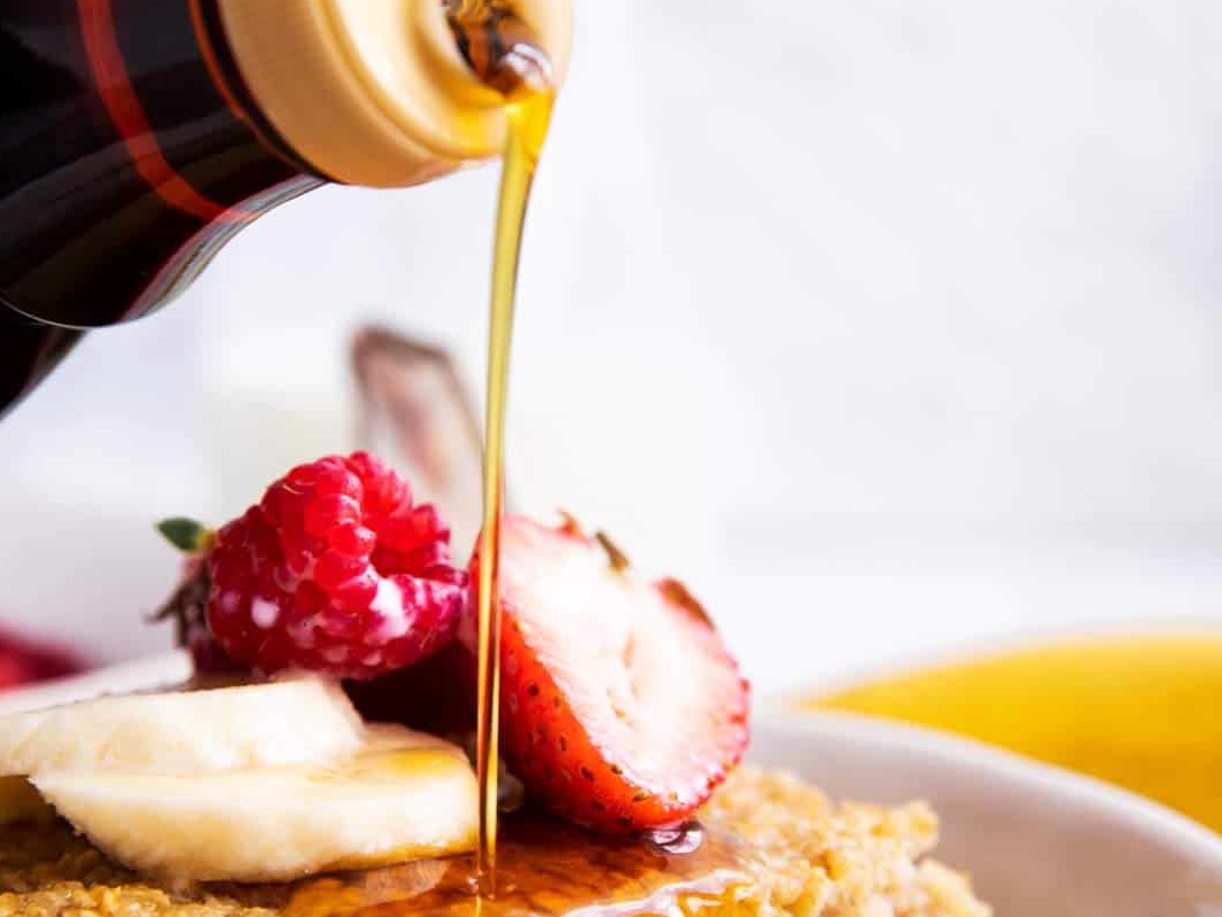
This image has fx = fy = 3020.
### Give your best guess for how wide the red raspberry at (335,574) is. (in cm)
2 cm.

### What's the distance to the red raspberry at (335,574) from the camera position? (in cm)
25 cm.

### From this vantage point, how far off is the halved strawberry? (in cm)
26 cm.

